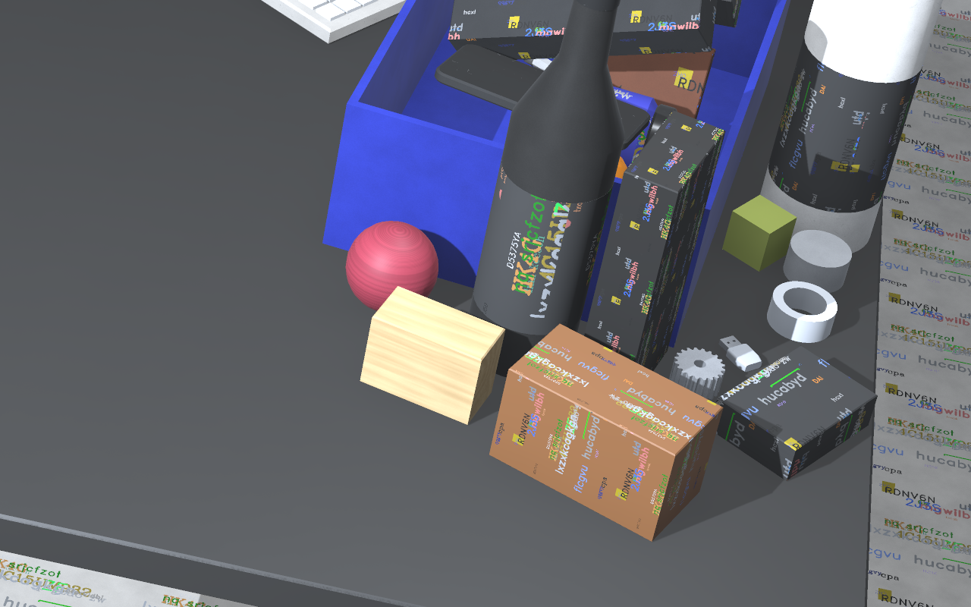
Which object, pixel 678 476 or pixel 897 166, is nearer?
pixel 678 476

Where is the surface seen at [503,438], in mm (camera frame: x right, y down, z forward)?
(12, 89, 1982)

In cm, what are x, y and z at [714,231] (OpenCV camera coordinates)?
(17.0, -5.3, 224.6)

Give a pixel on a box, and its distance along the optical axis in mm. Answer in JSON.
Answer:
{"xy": [794, 412], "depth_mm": 2043}

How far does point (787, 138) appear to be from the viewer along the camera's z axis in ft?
7.275

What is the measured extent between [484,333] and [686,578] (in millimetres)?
215

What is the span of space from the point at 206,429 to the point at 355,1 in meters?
0.532

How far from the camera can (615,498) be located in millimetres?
1954

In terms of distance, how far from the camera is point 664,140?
78.13 inches

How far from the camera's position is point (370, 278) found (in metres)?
2.061

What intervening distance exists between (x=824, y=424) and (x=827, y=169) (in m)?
0.244

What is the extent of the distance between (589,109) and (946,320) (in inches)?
66.75

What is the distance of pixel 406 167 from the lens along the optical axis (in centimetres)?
209.8

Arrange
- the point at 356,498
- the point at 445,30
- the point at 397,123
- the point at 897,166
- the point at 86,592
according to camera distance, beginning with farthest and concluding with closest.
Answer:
the point at 897,166, the point at 86,592, the point at 445,30, the point at 397,123, the point at 356,498

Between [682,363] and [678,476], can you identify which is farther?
[682,363]

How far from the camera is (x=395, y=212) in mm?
2121

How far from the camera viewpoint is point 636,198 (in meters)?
1.955

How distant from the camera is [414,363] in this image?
2007 mm
